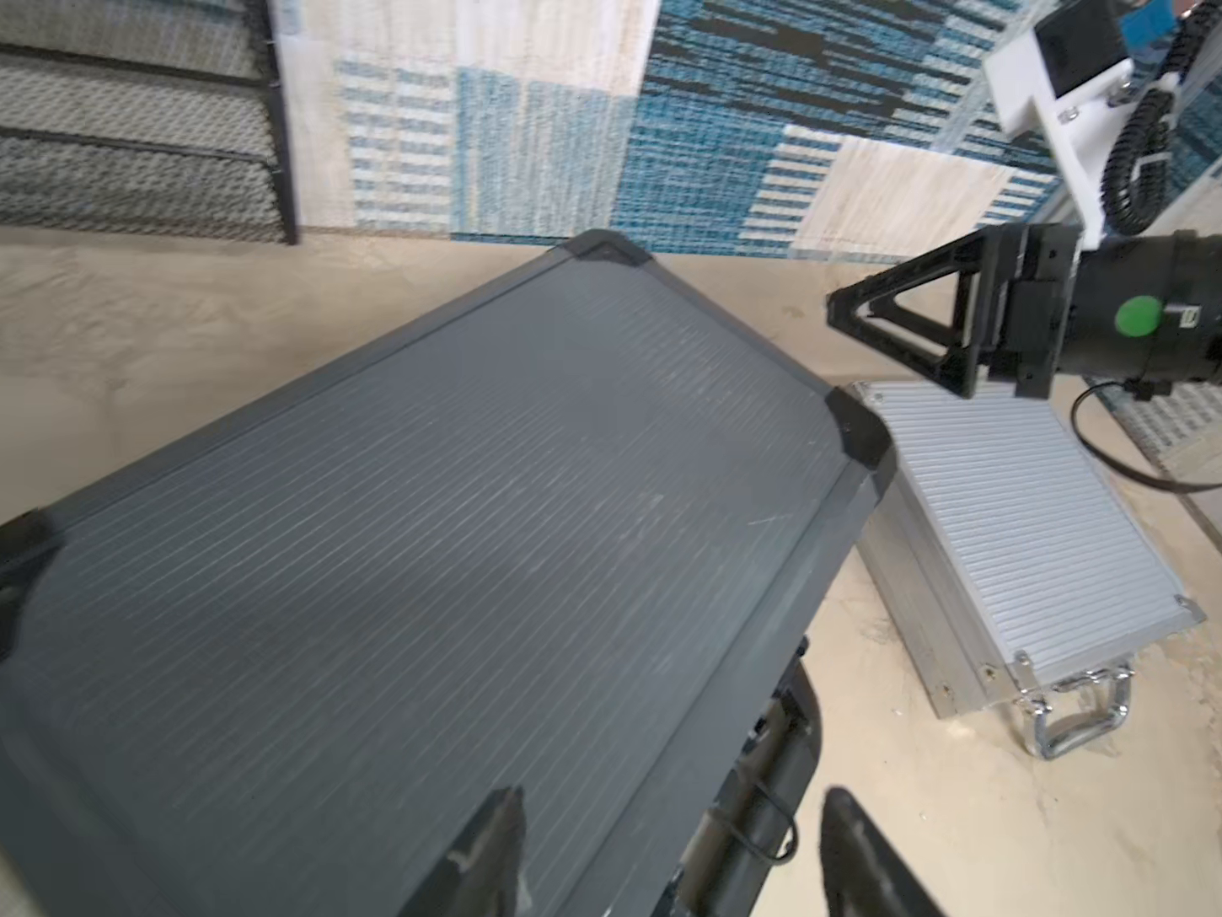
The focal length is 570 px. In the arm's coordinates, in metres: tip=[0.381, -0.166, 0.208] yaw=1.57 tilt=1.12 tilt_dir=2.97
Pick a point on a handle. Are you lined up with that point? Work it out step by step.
Handle: at (1061, 742)
Going straight down, the gripper lands at: (579, 860)
Gap right in the picture: about 0.326 m
Gap up in the picture: about 0.074 m
Picture right, in the arm's axes = (cos(yaw), sin(yaw)) = (cos(1.57), sin(1.57)) = (0.001, 1.000)
Picture up, in the arm's axes = (-sin(yaw), cos(yaw)) = (-1.000, 0.001)
Move = gap right * picture right + gap up * picture up = 0.326 * (0.001, 1.000) + 0.074 * (-1.000, 0.001) = (-0.074, 0.326) m
Goal = tip + move = (0.381, -0.166) + (-0.074, 0.326) = (0.307, 0.160) m
Distance to move = sqrt((-0.074)^2 + 0.326^2) = 0.334 m
Lined up (within 0.02 m)? 0.334 >= 0.02, so no
